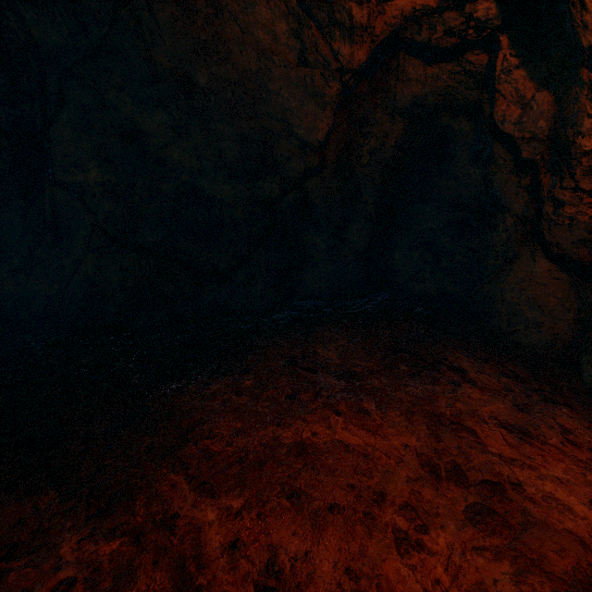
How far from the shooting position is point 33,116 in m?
3.97

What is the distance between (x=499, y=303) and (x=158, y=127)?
519 centimetres

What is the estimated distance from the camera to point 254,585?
1245 millimetres

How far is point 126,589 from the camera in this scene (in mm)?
1208

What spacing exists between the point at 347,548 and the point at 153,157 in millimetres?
4918

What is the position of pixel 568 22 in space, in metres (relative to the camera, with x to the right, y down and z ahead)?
(2.37, -2.38, 2.57)

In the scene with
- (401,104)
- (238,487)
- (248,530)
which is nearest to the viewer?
(248,530)

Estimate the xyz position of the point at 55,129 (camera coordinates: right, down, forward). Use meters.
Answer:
(-3.21, -2.23, 3.95)

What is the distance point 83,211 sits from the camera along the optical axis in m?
4.09

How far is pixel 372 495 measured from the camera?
1.63 metres

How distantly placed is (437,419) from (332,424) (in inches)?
32.8

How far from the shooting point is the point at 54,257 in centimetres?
428

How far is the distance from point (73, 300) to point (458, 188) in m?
5.73

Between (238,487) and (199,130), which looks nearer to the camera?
(238,487)

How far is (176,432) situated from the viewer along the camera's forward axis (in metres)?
2.05

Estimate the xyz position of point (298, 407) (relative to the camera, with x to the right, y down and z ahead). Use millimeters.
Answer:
(18, 857, 2275)

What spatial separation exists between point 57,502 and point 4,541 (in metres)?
0.22

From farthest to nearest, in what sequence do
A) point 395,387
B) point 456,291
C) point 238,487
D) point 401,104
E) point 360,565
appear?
point 456,291
point 401,104
point 395,387
point 238,487
point 360,565

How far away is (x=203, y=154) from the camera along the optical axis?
4391 mm

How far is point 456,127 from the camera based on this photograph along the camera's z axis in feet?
14.3

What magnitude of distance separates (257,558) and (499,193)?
15.0ft

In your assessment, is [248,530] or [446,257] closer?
[248,530]

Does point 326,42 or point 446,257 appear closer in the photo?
point 326,42
